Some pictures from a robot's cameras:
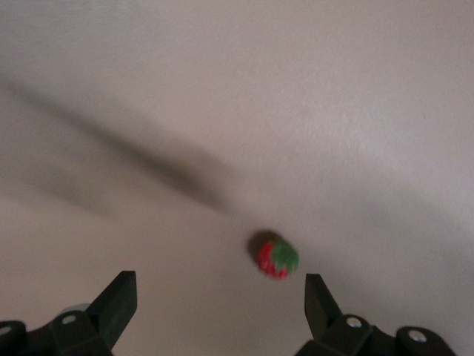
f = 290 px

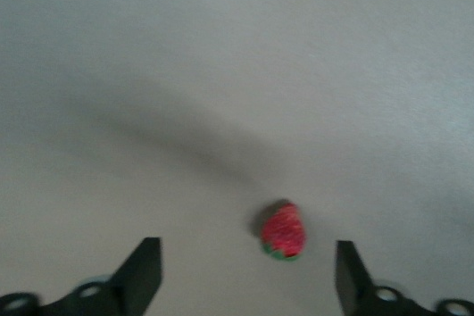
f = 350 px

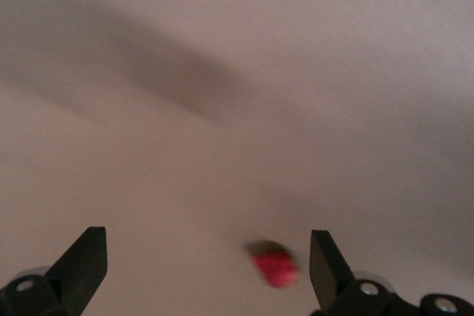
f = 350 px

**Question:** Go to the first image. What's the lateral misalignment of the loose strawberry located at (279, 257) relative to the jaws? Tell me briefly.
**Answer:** About 4.0 cm right, I think.

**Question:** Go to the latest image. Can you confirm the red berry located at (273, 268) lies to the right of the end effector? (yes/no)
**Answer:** yes

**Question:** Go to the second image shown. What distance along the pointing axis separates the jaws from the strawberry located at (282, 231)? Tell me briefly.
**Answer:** 6.2 cm or so.

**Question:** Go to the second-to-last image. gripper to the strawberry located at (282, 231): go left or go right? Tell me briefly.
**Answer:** The answer is right.

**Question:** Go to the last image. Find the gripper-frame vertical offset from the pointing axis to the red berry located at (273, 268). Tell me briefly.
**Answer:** Moving 8.0 cm down aligns it.

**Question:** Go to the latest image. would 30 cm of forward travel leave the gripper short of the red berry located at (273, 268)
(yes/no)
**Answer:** no

